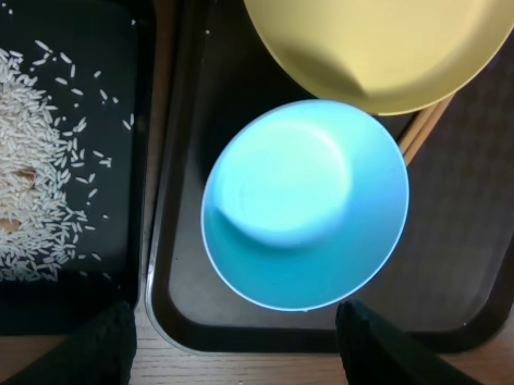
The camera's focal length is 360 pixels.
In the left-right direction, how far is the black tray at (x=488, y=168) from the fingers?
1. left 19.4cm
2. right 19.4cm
2
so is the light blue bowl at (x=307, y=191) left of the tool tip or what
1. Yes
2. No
2
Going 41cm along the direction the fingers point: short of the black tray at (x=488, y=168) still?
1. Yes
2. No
2
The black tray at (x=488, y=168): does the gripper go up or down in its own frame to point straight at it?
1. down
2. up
1
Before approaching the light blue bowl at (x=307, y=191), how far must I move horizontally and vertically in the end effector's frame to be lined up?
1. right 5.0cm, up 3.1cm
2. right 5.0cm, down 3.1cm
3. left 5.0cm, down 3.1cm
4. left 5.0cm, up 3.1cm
2
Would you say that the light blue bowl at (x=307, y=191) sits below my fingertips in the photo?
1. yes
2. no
2
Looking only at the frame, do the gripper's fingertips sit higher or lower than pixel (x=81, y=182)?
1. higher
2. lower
2
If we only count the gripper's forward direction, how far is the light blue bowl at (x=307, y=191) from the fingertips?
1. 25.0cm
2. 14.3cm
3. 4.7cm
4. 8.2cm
2
